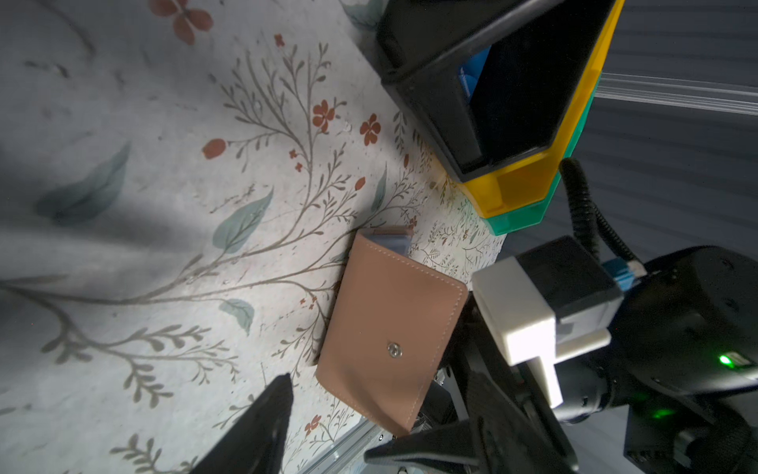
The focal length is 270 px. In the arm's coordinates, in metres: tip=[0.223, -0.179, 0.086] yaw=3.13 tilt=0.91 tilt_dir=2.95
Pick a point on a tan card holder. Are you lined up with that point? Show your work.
Tan card holder: at (398, 305)
Spot straight below the gripper: (258, 291)
Error right in the image ≈ 0.058 m
Error up in the image ≈ -0.030 m
Image right, in the arm's axes = (cos(yaw), sin(yaw)) = (cos(3.13), sin(3.13)) = (-1.000, 0.012)
Image up, in the arm's axes = (-sin(yaw), cos(yaw)) = (-0.012, -1.000)
Move = error right × image right + error up × image up = 0.058 × (-1.000, 0.012) + (-0.030) × (-0.012, -1.000) = (-0.058, 0.031) m
New position = tip + move = (0.223, -0.179) + (-0.058, 0.031) = (0.165, -0.148) m
Distance to move = √((-0.058)² + 0.031²) = 0.066 m
Lined up (within 0.02 m)? 0.066 ≥ 0.02, so no
